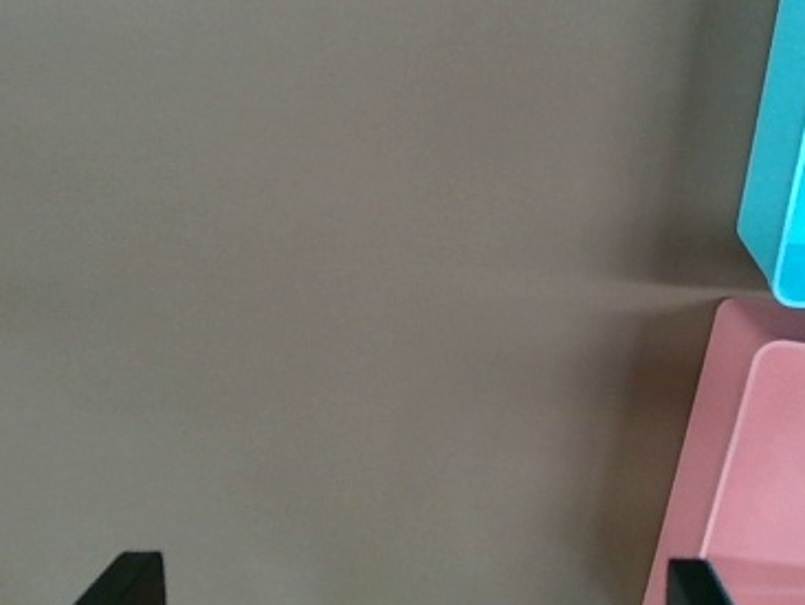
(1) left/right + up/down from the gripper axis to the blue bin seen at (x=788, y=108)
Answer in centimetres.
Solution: 18.6 right, 11.0 up
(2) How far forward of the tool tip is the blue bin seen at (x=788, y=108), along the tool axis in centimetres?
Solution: 32.3
